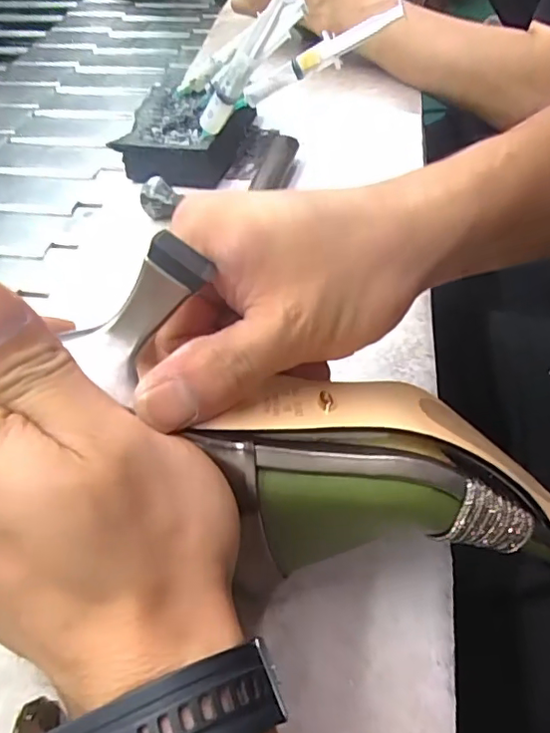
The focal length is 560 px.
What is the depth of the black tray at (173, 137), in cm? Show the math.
Edge pixels: (110, 142), (226, 174)
Real size ≈ 10.1 cm
Size in pixels = √((226 - 110)² + (174 - 142)²) = 120 px
Depth = focal length × real size / size in pixels = 560 × 10.1 / 120 = 47.1 cm
